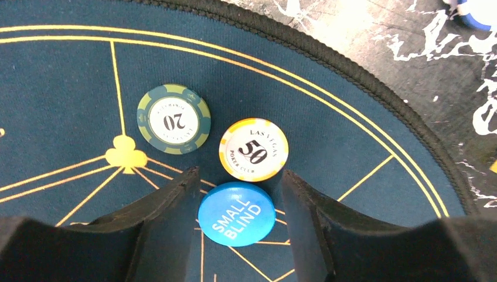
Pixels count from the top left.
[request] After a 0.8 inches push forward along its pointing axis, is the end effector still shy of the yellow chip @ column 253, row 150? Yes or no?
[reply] no
